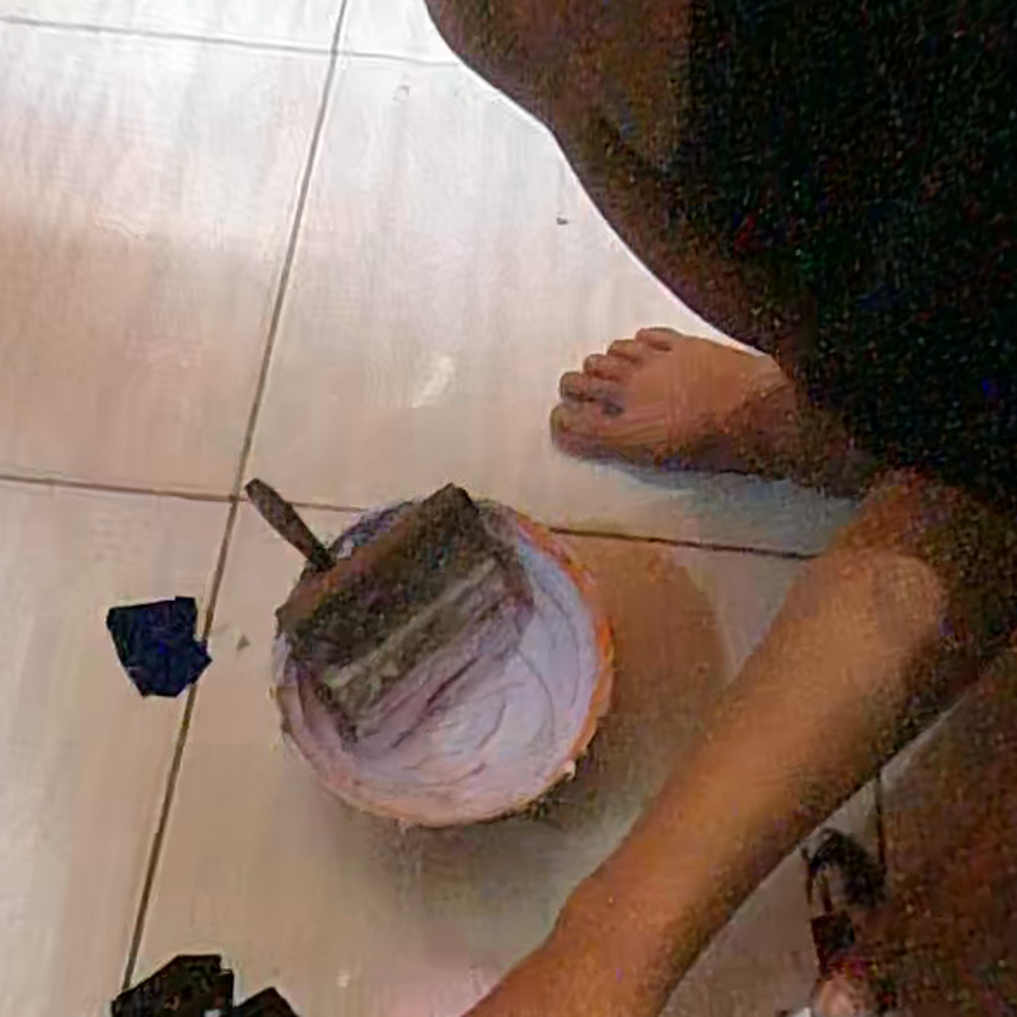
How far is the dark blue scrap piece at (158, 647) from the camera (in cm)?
60.8
